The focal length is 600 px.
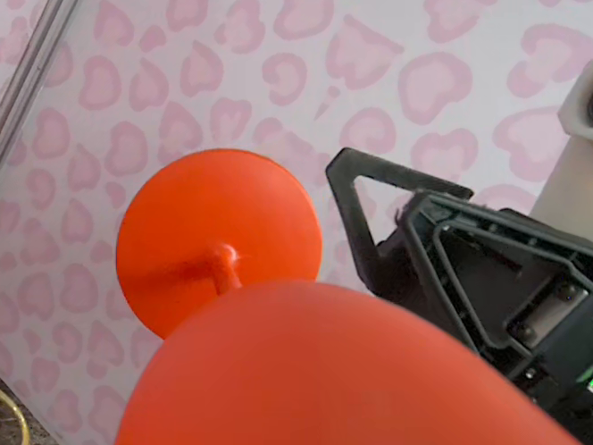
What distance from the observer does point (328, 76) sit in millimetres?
778

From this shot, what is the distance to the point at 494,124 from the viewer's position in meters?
0.755

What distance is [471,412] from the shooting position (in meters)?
0.081

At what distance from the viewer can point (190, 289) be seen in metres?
0.213

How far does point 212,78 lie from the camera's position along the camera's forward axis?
2.630 feet

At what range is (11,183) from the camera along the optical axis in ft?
2.822

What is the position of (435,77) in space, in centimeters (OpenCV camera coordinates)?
(13.6, -14.7, 76.2)

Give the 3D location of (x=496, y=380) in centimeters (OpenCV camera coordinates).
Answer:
(2.5, 2.1, 9.4)

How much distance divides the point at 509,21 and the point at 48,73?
57.2 centimetres

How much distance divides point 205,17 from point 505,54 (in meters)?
0.336

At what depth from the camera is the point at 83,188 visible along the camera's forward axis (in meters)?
0.839

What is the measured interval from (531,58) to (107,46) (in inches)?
19.63

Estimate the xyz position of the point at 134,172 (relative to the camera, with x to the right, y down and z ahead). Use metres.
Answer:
(-0.228, -0.066, 0.825)

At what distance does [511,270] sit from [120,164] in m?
0.641

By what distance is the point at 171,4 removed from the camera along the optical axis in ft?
2.641

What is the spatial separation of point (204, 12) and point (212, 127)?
0.449ft

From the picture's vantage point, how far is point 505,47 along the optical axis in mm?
751
